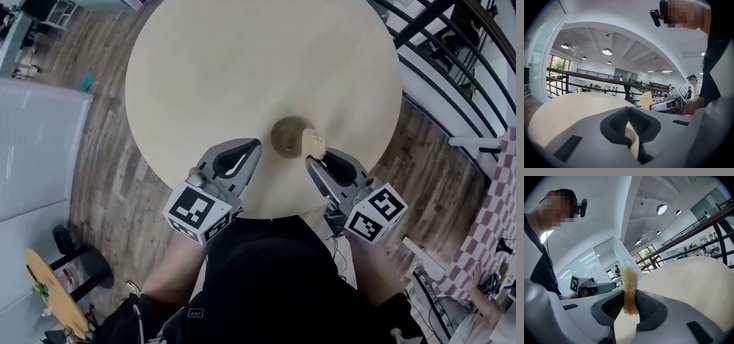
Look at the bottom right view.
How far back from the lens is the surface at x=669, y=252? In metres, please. 5.44
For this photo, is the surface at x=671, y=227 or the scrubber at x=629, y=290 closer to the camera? scrubber at x=629, y=290
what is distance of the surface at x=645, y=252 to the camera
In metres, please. 5.37
